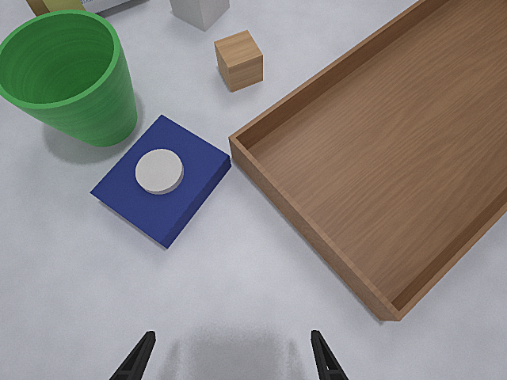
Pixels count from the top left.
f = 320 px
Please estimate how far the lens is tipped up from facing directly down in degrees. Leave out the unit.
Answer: 22
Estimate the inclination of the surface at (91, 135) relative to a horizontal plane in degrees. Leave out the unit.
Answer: 76
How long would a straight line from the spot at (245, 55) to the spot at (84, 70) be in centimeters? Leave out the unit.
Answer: 14
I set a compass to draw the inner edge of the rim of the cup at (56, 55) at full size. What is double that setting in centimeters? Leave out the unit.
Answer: 8
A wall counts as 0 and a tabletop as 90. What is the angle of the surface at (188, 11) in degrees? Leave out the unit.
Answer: 0
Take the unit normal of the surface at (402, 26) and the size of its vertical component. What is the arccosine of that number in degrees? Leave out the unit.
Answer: 90
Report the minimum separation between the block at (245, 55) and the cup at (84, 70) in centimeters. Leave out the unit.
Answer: 8
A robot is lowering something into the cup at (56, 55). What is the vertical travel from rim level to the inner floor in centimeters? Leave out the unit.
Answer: 7
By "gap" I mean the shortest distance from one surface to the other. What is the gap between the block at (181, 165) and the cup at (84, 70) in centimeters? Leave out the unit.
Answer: 2
